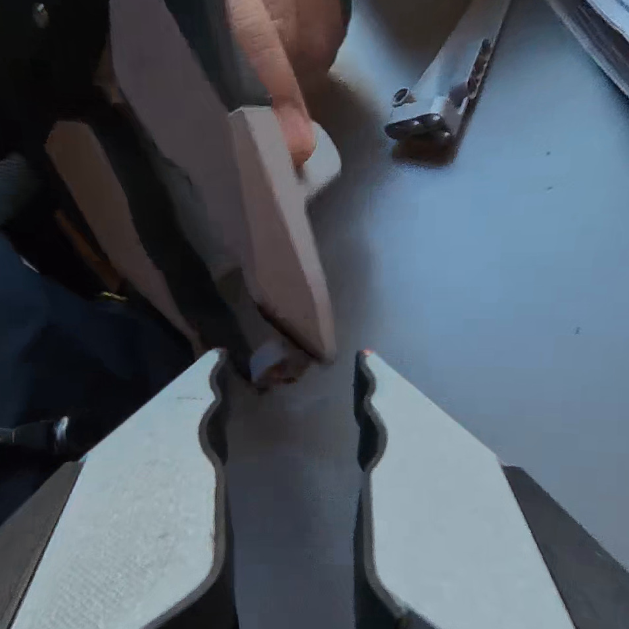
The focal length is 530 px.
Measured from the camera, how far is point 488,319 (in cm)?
16.9

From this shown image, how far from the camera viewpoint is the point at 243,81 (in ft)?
0.438

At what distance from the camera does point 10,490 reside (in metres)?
0.239

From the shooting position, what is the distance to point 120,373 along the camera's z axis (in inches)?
12.09

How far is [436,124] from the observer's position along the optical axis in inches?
7.74

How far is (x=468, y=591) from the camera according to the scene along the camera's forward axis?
0.066 metres

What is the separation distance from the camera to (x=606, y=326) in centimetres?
15.5

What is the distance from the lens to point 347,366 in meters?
0.179

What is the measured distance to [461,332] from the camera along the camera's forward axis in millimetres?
171

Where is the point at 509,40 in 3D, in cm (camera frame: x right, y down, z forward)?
(7.0, -9.4, 21.7)
